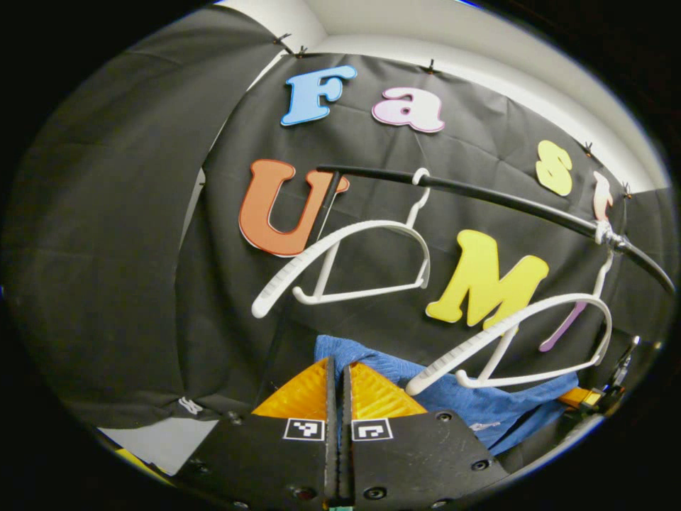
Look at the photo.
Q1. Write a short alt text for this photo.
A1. White hangers on a black rail, seen past a gripper

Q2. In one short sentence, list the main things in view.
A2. There are two white hangers on a black rail, colourful letters on a black cloth backdrop, some blue fabric, and a black and orange gripper.

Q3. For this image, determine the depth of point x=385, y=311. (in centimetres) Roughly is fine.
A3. 57 centimeters

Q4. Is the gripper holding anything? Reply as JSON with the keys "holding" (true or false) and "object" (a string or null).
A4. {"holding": false, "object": null}

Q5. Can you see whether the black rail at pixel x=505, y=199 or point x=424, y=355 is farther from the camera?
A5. point x=424, y=355

